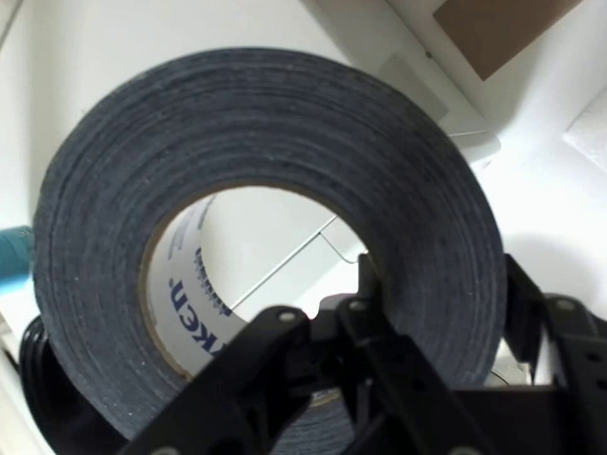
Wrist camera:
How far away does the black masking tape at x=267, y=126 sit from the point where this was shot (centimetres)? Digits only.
13.2

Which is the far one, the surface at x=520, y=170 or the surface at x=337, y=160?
surface at x=520, y=170

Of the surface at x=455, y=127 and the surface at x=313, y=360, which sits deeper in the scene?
surface at x=455, y=127

